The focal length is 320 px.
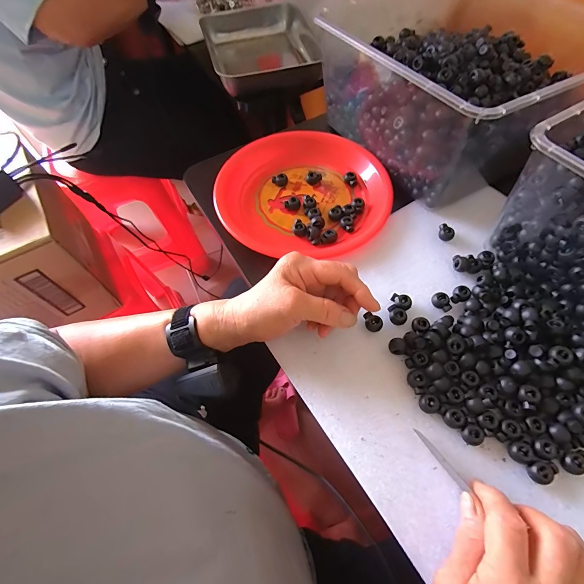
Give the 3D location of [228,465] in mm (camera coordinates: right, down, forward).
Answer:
(-59, 160, 296)

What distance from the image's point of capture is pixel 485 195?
1.431ft

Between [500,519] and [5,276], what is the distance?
652 mm

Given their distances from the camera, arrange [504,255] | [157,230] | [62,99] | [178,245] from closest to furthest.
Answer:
[504,255] < [62,99] < [178,245] < [157,230]

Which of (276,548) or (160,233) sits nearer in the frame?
(276,548)

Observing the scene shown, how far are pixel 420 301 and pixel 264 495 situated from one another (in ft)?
0.846

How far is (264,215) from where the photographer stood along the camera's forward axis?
16.84 inches

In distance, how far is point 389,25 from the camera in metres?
0.606

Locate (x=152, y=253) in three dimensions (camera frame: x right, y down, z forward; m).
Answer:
(-0.465, -0.128, 1.071)

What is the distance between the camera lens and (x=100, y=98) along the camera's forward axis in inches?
29.08

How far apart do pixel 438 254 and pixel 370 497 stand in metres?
0.273

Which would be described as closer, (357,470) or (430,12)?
(357,470)

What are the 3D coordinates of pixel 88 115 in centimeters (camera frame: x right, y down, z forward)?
(-46.5, -40.2, 73.2)

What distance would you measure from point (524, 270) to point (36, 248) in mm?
651

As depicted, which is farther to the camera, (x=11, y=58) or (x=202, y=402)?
(x=11, y=58)

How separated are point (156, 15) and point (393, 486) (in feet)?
3.001

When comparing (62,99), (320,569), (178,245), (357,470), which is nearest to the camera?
(357,470)

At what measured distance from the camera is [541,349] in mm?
298

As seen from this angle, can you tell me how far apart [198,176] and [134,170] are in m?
0.508

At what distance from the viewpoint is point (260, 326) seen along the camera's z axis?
0.291 meters

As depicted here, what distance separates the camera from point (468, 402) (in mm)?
292

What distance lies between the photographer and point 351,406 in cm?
30.2

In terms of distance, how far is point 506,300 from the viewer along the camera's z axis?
336mm
